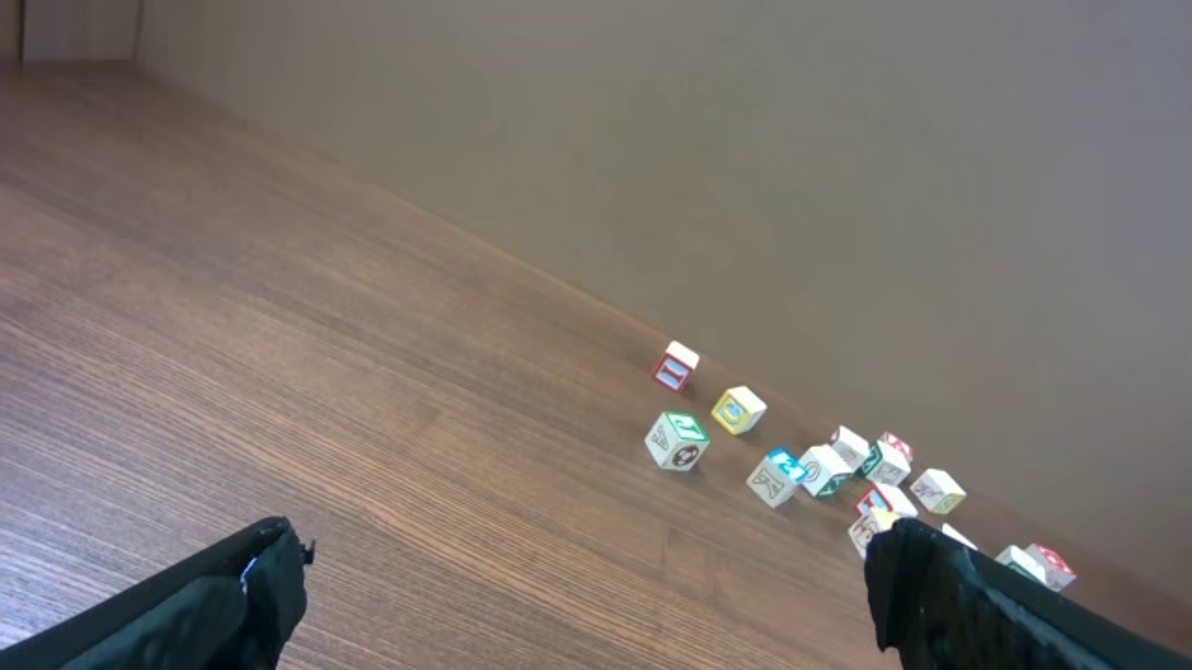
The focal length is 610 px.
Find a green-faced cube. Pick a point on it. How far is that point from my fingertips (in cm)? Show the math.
Where the fingertips would meet: pixel (591, 549), depth ~ 9.5 cm
Green-faced cube: pixel (677, 438), depth ~ 42.7 cm
Forward = object depth - fingertip depth = 42.7 - 9.5 = 33.2 cm
Right of the fingertips ~ 5.7 cm
Down from the fingertips ~ 3.8 cm
Distance = sqrt(forward**2 + right**2 + down**2) = sqrt(33.2**2 + 5.7**2 + 3.8**2) = 33.9 cm
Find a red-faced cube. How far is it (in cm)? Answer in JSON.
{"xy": [680, 360], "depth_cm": 53.2}
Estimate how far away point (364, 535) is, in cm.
28.3
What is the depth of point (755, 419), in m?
0.529
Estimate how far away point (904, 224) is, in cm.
55.7
